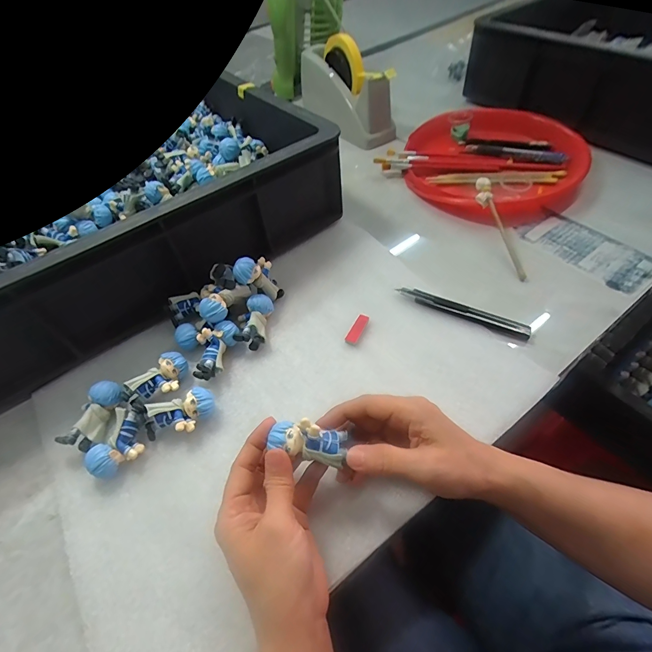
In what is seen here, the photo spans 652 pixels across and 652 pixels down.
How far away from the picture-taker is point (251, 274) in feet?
1.264

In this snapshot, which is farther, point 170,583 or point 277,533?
point 170,583

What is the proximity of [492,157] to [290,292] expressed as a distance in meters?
0.399

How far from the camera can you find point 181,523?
0.941ft

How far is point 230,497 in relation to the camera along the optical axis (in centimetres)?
24.4

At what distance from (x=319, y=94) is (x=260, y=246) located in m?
0.430

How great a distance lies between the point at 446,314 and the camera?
38.9cm

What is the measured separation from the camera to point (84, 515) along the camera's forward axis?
0.962ft

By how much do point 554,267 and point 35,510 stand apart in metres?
0.567

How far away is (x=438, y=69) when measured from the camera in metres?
0.808

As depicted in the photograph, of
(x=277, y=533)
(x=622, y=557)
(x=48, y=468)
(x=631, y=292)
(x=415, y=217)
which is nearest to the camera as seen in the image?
(x=277, y=533)

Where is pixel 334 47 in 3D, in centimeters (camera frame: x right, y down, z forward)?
(1.5, -47.5, 62.5)

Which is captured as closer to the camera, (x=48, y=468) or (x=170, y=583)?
(x=170, y=583)

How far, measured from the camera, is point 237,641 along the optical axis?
0.241 m

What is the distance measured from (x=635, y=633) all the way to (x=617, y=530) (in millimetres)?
215

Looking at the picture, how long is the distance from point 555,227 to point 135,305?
514 millimetres

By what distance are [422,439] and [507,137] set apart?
0.631 m

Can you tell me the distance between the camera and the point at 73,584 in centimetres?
26.5

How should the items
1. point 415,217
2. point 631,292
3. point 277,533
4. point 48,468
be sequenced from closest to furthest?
point 277,533 → point 48,468 → point 631,292 → point 415,217

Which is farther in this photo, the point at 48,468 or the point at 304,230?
the point at 304,230

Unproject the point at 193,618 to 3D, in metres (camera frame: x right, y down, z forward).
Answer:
(-0.089, 0.197, 0.247)

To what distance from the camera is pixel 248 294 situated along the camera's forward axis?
39.5 centimetres

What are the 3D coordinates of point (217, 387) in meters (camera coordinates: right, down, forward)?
(-0.107, 0.060, 0.361)
